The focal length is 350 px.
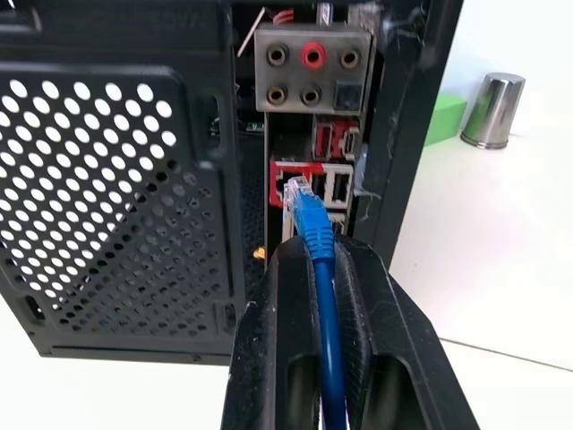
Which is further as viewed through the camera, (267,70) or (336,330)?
(267,70)

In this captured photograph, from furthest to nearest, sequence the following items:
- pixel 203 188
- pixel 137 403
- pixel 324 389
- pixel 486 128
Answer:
pixel 486 128 > pixel 137 403 > pixel 203 188 > pixel 324 389

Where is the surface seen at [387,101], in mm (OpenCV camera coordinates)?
(36, -39, 120)

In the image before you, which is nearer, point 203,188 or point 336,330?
point 336,330

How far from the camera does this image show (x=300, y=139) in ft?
0.455

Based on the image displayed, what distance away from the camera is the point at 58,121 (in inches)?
4.89

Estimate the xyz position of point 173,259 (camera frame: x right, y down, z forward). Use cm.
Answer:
(-5.0, 2.0, 16.2)

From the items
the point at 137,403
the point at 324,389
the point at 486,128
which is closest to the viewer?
the point at 324,389

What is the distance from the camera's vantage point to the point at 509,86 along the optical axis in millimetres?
460

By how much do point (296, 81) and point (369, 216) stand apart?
6.2 centimetres

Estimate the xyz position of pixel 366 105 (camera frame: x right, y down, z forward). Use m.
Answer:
(0.030, -0.038, 0.124)

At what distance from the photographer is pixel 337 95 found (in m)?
0.120

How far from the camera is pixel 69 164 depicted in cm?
13.5

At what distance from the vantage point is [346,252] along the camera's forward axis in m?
0.079

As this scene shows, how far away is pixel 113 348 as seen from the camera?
0.205m

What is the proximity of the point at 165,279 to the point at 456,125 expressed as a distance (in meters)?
0.500

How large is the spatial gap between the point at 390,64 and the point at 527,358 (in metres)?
0.211

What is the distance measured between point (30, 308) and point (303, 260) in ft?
0.590

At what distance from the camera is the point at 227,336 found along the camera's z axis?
19.6 cm

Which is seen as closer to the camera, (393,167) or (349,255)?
(349,255)

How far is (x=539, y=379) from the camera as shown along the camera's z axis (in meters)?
0.208

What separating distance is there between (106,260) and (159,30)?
105mm

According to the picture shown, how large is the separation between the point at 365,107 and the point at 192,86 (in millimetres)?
60
